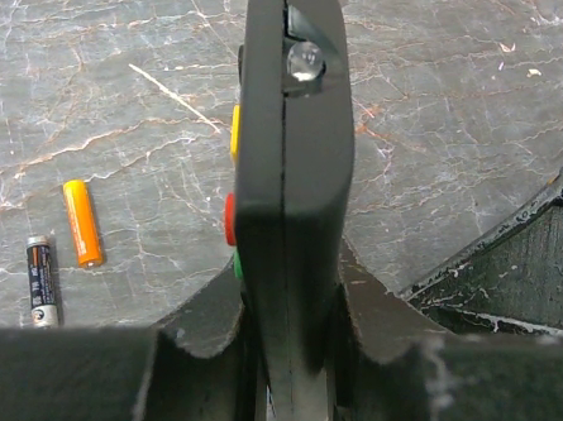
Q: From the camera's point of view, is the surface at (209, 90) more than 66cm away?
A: no
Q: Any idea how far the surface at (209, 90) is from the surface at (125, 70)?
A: approx. 5cm
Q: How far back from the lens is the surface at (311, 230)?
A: approx. 7cm
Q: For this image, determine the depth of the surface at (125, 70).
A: approx. 28cm
